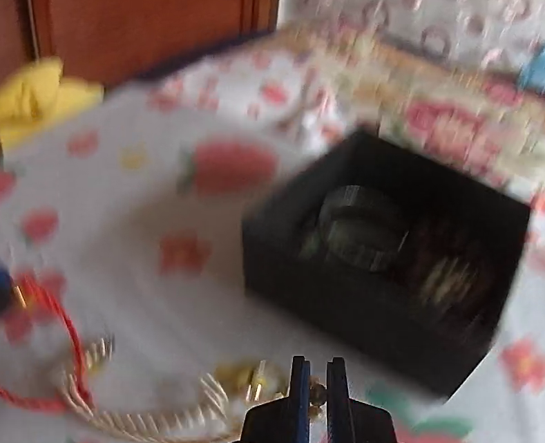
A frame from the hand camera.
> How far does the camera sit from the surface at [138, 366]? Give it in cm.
20.3 centimeters
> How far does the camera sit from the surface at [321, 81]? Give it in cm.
105.5 centimeters
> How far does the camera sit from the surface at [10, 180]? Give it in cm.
31.9 centimeters
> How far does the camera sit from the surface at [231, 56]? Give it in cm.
103.9 centimeters
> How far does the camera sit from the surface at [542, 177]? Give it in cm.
84.8 centimeters
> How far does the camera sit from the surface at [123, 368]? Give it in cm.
20.1 centimeters
